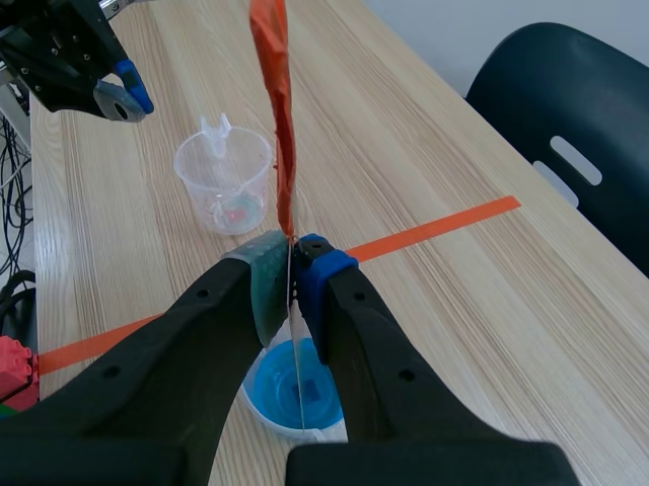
I'd like the distance from the camera to pixel (91, 136). Measure in centimeters. Return JSON. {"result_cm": 52}
Between pixel (547, 222) and pixel (289, 14), what's closest to the camera? Return JSON. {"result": "pixel (547, 222)"}
Give me the range from the camera to pixel (462, 260). Measure in centimeters. Return JSON. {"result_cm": 43}
how far between pixel (289, 14) and pixel (260, 389)
Measure in centimeters. Return JSON. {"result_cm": 68}
Between pixel (80, 198) and pixel (462, 260), how far is it in centimeters? Return JSON. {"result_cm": 44}
